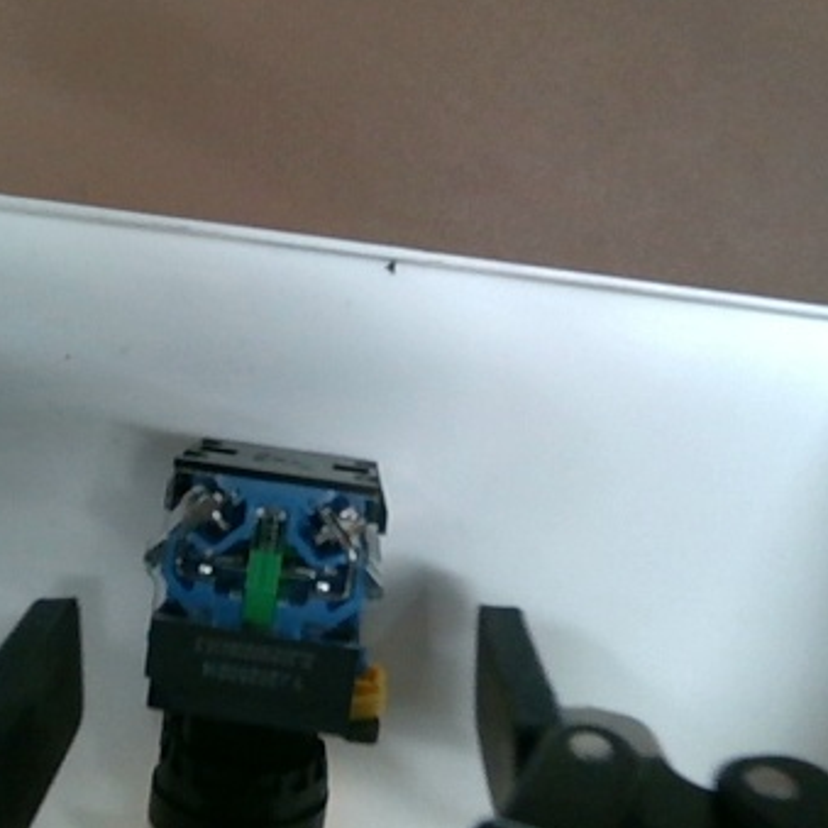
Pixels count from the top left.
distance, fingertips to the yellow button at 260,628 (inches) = 0.9
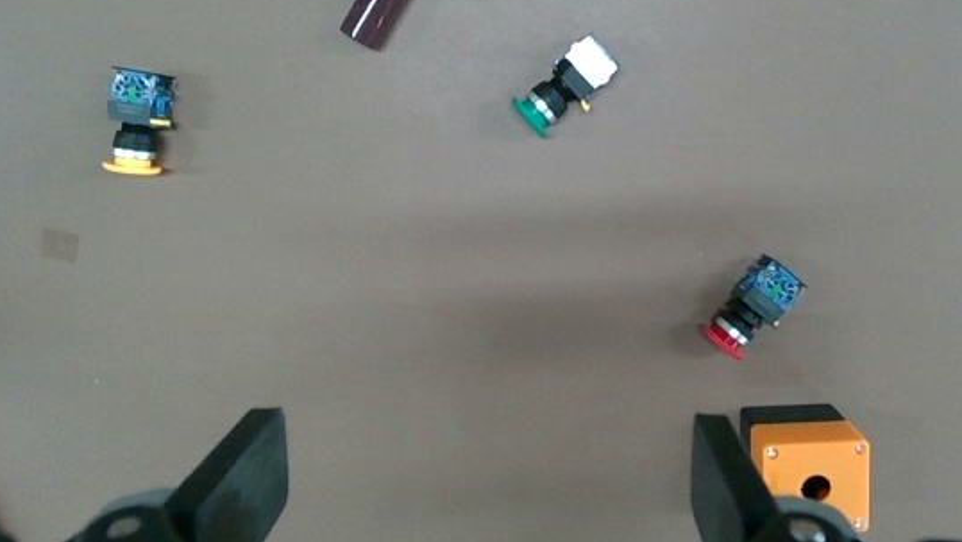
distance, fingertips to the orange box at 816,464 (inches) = 16.6
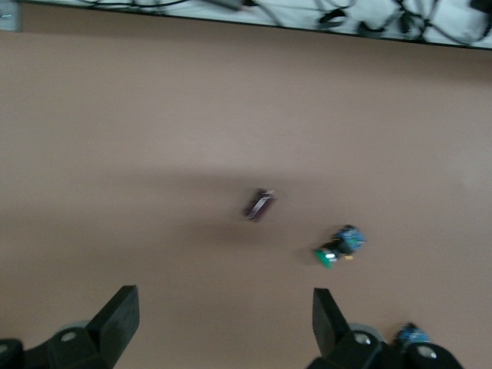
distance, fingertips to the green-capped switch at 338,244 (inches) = 14.6
